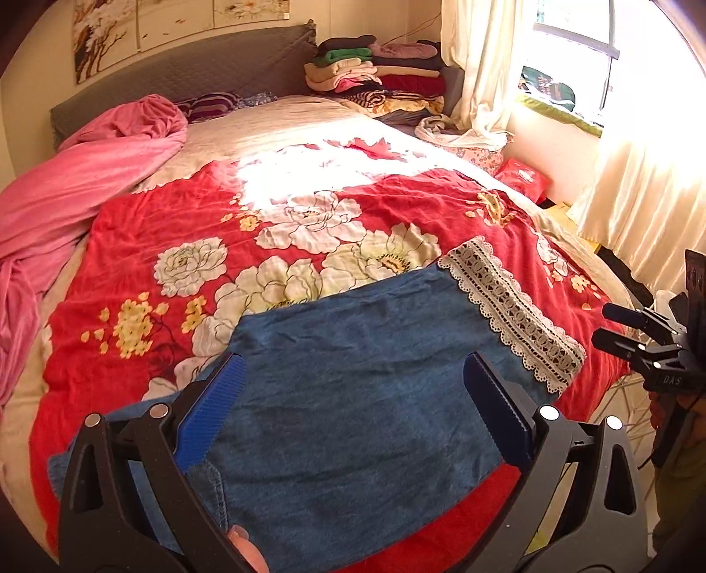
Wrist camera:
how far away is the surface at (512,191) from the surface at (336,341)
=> 0.546 m
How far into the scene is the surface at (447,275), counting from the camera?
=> 0.290 m
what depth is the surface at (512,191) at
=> 0.525 m
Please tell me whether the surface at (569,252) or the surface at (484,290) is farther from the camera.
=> The surface at (569,252)
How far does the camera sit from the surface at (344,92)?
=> 1.384 m
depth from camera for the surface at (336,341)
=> 0.237 m
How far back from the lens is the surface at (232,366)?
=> 0.100 m
